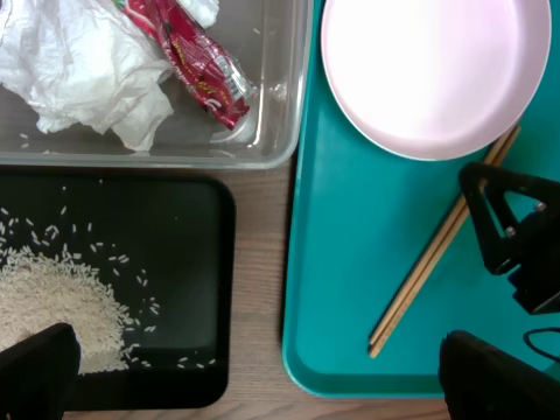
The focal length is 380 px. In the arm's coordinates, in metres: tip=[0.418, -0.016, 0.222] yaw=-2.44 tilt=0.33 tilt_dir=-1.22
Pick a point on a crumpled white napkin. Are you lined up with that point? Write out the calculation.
Crumpled white napkin: pixel (74, 76)
Going straight down, the gripper lands at: (228, 213)
Gap right in the image ≈ -0.100 m
Gap up in the image ≈ 0.097 m
Image right, in the arm's axes = (cos(yaw), sin(yaw)) = (cos(-2.44), sin(-2.44)) = (-0.764, -0.645)
Image up, in the arm's axes = (-sin(yaw), cos(yaw)) = (0.645, -0.764)
Move = gap right * image right + gap up * image up = -0.100 * (-0.764, -0.645) + 0.097 * (0.645, -0.764) = (0.139, -0.010) m
Goal = tip + move = (0.418, -0.016) + (0.139, -0.010) = (0.557, -0.026) m
Length of the move = sqrt(0.139^2 + (-0.010)^2) = 0.139 m
Lined up (within 0.02 m)? 0.139 >= 0.02, so no
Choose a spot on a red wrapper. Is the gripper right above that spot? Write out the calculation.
Red wrapper: pixel (189, 58)
Going straight down, the gripper lands at: (228, 213)
Gap right in the image ≈ -0.027 m
Gap up in the image ≈ 0.113 m
Image right, in the arm's axes = (cos(yaw), sin(yaw)) = (cos(-2.44), sin(-2.44)) = (-0.764, -0.645)
Image up, in the arm's axes = (-sin(yaw), cos(yaw)) = (0.645, -0.764)
Move = gap right * image right + gap up * image up = -0.027 * (-0.764, -0.645) + 0.113 * (0.645, -0.764) = (0.094, -0.069) m
Goal = tip + move = (0.418, -0.016) + (0.094, -0.069) = (0.512, -0.085) m
Length of the move = sqrt(0.094^2 + (-0.069)^2) = 0.117 m
Lined up (within 0.02 m)? 0.117 >= 0.02, so no
